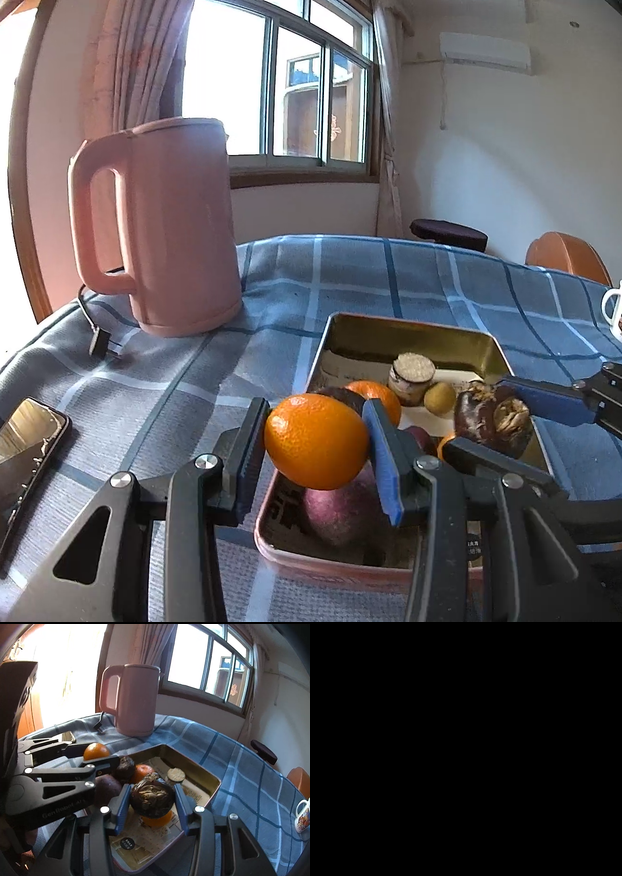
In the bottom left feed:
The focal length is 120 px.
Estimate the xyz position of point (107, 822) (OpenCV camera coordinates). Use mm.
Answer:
(-29, 44, 66)

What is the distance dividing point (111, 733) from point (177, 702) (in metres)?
0.999

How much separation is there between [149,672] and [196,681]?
122.9cm

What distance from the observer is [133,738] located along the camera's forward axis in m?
0.349

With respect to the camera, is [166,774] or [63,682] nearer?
[166,774]

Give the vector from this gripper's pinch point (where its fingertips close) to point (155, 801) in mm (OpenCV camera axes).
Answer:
(2, 1, -34)

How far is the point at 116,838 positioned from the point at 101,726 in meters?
0.356

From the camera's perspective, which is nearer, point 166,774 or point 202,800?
point 202,800

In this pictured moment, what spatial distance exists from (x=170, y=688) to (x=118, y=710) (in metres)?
0.953

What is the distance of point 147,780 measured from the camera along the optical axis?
0.362 feet

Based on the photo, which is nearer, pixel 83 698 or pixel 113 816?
pixel 113 816

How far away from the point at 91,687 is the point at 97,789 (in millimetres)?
1072

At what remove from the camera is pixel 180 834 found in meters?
0.099

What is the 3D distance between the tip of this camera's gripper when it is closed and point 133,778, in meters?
0.053

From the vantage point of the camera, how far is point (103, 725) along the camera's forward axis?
15.29 inches

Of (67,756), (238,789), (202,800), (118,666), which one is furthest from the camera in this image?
(118,666)

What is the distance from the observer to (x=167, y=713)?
3.864ft

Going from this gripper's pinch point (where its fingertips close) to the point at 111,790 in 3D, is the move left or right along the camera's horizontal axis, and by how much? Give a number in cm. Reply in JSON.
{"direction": "left", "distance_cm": 5.1}

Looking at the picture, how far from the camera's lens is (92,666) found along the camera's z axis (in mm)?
718

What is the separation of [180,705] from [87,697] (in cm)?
93.8

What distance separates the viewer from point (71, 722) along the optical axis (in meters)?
0.330

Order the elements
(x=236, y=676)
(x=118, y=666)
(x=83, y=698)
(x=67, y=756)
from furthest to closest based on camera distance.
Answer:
(x=236, y=676), (x=83, y=698), (x=118, y=666), (x=67, y=756)

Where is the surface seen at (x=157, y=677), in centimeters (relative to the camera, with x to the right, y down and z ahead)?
(1.8, -23.9, 29.8)

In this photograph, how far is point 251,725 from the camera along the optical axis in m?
1.608

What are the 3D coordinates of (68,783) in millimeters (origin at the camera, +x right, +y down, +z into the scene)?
(-60, 19, 69)

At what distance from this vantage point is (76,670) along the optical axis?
793 millimetres

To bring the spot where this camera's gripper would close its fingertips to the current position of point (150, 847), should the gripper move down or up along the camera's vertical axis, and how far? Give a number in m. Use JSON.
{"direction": "down", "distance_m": 0.079}
